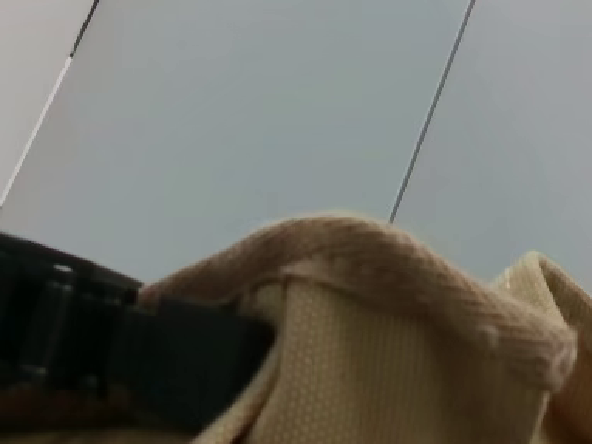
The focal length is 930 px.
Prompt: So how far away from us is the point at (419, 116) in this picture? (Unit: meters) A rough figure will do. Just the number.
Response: 0.68

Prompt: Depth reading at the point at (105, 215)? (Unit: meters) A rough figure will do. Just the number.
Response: 0.82

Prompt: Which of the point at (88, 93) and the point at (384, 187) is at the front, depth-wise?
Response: point at (384, 187)

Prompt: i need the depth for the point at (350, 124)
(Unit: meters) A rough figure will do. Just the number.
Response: 0.71

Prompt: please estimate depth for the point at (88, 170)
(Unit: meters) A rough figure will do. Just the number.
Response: 0.85

